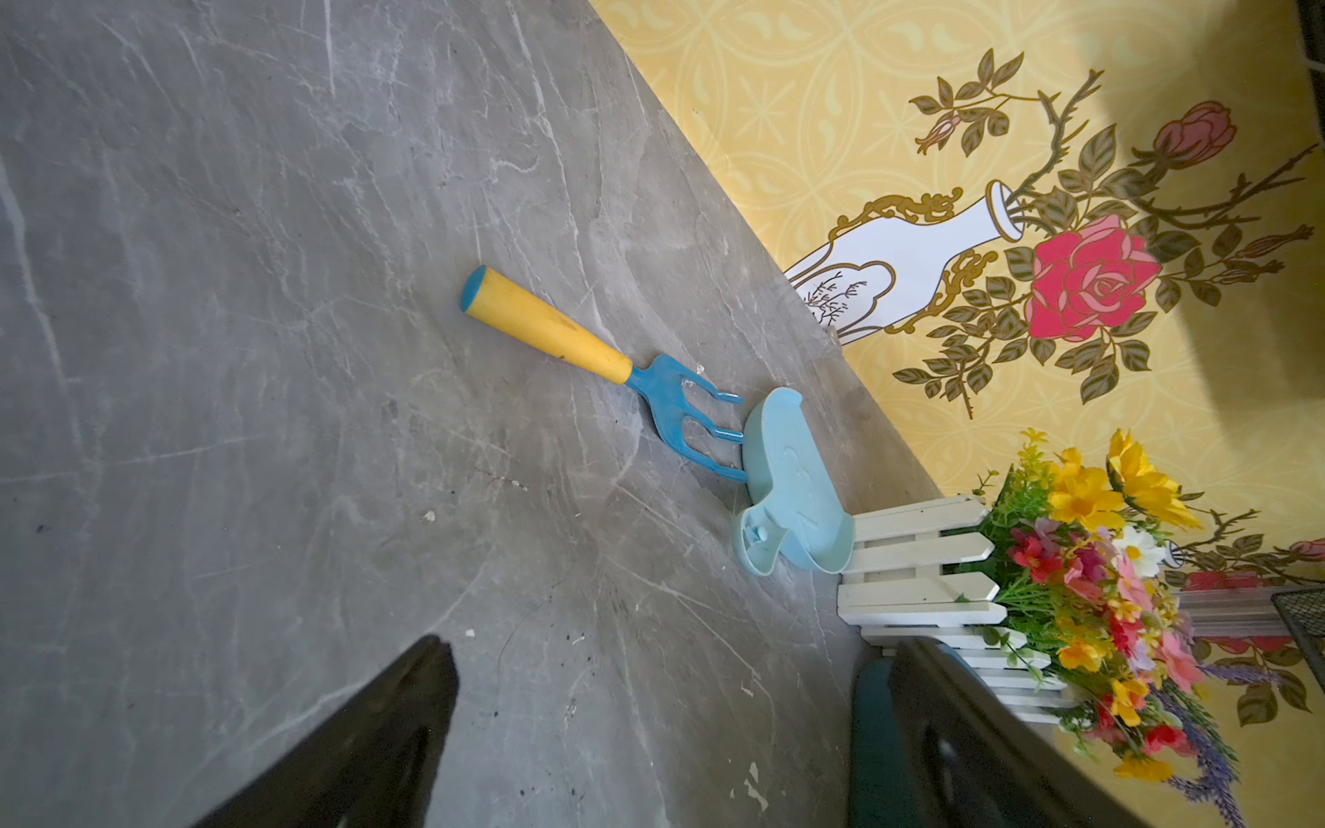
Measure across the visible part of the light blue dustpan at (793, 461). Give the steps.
Real size ~ 15.0 cm
Opposite edges: (793, 390), (793, 563)
Size in pixels = 563 - 390 = 173 px
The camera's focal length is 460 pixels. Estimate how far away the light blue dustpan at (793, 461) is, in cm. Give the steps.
Depth = focal length * real size / size in pixels = 460 * 15.0 / 173 = 39.9 cm
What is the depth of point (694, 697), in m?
0.27
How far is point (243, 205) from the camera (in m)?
0.19
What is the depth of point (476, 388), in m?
0.23
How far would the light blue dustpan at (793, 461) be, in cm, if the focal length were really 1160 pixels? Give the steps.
Depth = focal length * real size / size in pixels = 1160 * 15.0 / 173 = 100.6 cm
